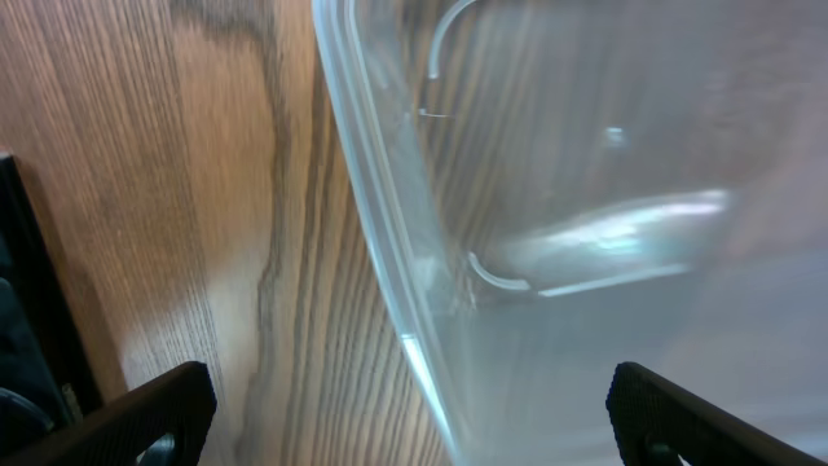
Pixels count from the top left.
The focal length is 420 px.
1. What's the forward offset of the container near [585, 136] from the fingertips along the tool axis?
Around 123 mm forward.
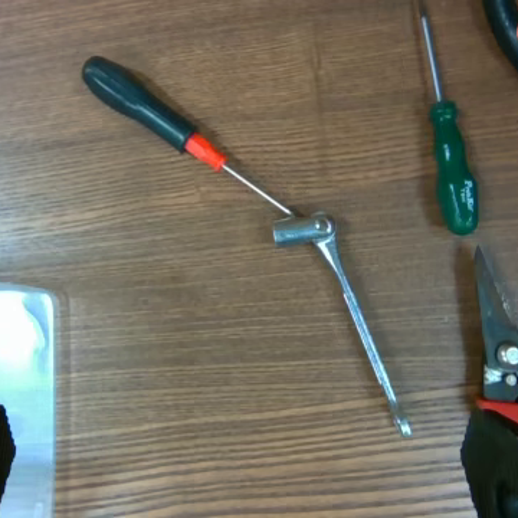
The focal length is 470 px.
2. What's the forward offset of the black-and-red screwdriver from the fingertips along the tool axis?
Around 205 mm forward.
